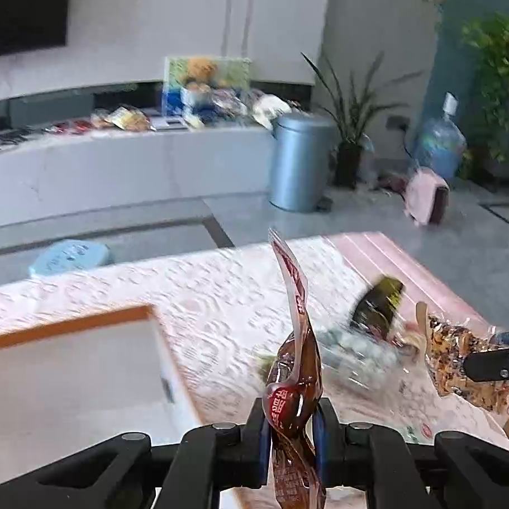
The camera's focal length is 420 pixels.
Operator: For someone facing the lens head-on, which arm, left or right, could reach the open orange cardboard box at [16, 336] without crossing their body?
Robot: right
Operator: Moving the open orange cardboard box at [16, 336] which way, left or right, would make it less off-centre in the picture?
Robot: right
